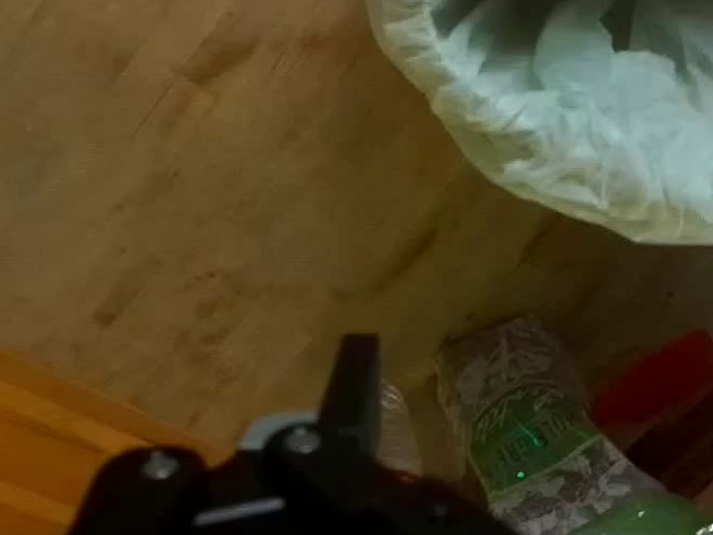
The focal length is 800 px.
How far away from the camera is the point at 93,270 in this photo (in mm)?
489

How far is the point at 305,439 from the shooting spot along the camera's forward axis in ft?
0.379

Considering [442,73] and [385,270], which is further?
[385,270]

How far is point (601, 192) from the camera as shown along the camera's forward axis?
25.1 cm

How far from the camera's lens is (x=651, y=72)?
0.264 metres

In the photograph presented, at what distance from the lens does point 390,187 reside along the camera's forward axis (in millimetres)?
486

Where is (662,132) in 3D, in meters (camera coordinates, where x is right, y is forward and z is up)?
(0.103, 0.260, 0.045)

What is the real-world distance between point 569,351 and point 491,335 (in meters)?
0.070

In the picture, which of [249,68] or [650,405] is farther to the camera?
[650,405]

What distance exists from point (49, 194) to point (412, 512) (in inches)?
16.39

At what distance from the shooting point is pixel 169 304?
0.507 meters

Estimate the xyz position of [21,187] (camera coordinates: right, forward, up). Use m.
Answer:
(-0.181, 0.459, 0.043)

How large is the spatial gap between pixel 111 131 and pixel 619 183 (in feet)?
0.978

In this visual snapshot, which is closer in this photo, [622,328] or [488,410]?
[488,410]

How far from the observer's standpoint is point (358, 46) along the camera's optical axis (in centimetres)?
44.2

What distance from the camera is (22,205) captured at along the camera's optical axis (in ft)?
1.522

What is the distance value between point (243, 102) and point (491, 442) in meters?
0.236

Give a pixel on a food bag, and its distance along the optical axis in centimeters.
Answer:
(521, 426), 44.6 centimeters
